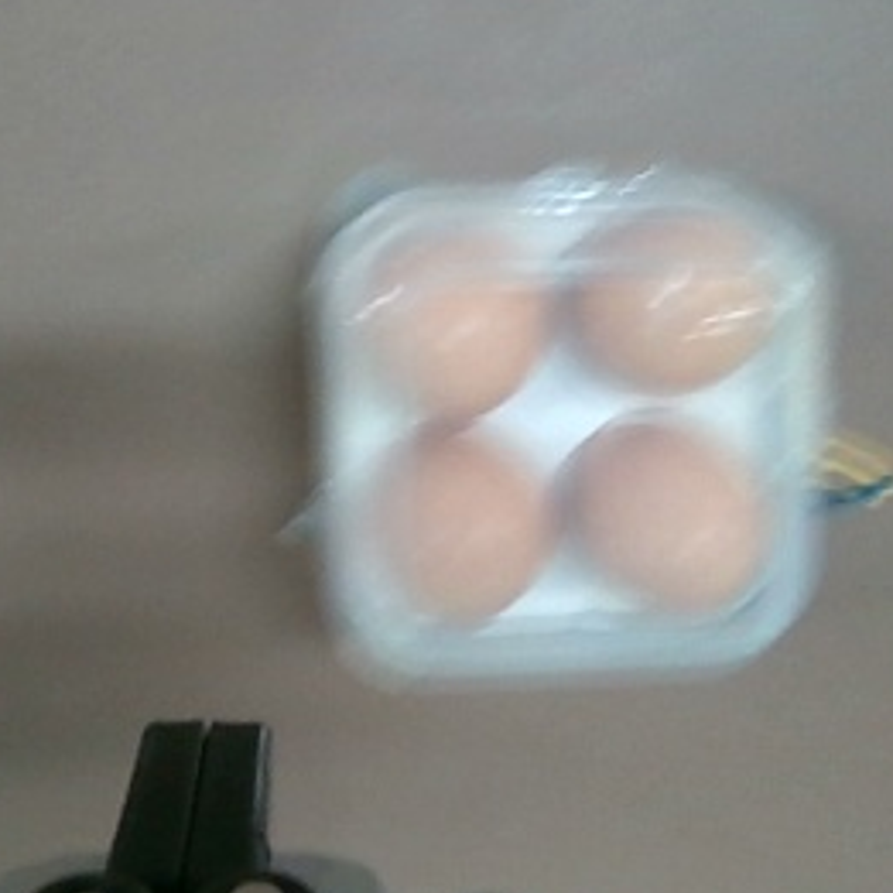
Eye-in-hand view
To grasp the egg at (672, 521), the gripper must open about 4.6 centimetres.
Looking through the camera, the egg at (672, 521) is about 27.8 centimetres away.
